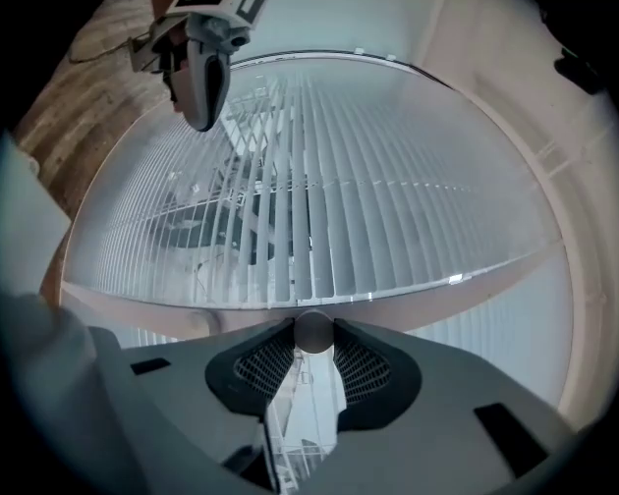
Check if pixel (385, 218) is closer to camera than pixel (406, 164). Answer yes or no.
yes
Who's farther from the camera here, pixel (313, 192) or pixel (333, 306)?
pixel (313, 192)
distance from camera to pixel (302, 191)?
18.2 centimetres
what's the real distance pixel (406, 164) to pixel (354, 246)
17.6 centimetres
